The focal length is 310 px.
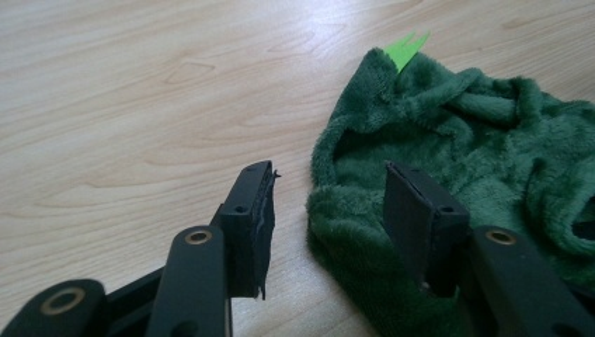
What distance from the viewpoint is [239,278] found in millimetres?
76

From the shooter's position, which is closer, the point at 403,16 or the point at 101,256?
the point at 101,256

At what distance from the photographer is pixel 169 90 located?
185 millimetres

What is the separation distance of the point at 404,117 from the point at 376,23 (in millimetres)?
108

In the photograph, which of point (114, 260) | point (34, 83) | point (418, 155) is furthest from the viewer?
point (34, 83)

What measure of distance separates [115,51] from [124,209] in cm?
11.6

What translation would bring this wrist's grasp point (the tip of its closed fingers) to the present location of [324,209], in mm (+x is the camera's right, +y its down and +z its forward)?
(1, 8, 0)

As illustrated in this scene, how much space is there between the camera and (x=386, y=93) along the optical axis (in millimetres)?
153

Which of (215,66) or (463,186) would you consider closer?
(463,186)

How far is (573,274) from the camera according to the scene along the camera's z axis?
0.110m

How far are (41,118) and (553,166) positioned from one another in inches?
10.47

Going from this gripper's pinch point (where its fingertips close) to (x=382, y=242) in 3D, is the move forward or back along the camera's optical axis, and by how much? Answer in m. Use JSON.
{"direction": "back", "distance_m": 0.020}

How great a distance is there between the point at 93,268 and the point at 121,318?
9.2 cm

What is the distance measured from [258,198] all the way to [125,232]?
0.095 m

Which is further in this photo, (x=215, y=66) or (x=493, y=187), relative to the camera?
(x=215, y=66)

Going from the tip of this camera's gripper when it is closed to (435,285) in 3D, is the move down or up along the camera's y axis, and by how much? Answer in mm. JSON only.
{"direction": "down", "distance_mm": 20}

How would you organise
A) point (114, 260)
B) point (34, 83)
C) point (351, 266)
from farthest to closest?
point (34, 83) > point (114, 260) > point (351, 266)

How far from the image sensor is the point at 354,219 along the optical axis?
0.104 m

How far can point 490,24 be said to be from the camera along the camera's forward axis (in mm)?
226

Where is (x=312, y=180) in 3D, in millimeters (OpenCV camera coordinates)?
(8, 6, 159)

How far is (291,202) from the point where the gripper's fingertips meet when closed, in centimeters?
4.2

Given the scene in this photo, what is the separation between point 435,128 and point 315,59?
0.089m

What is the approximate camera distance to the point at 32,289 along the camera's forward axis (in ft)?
0.426

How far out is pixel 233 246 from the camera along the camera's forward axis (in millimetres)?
74

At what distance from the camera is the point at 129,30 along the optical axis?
210 mm

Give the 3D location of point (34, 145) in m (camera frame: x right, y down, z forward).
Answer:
(-0.143, -0.013, 0.164)

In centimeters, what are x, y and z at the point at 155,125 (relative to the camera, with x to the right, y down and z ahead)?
(-8.1, -2.5, 17.3)
